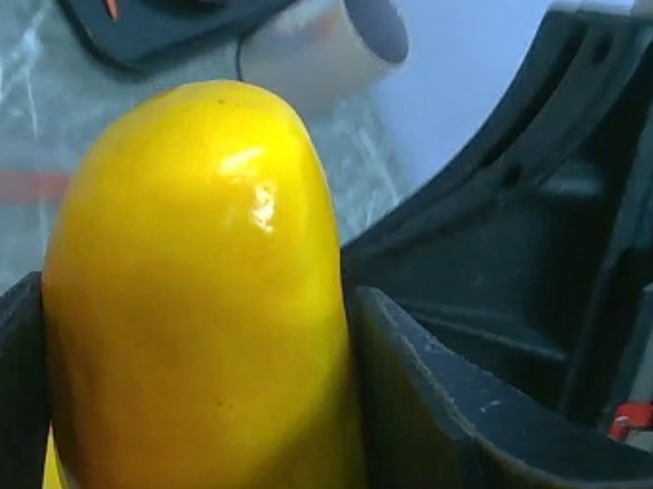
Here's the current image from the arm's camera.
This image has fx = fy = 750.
**Any idea how far the point at (142, 421) is from the point at (380, 419)? Report lengths in m. Number only.**
0.036

**Any idea how far the point at (413, 130) is from the point at (377, 20)? Report lengths in m. Number only.**
0.204

**Any idea how far the point at (411, 180) is from the point at (583, 48)? Report lengths in m. Number only.**
0.605

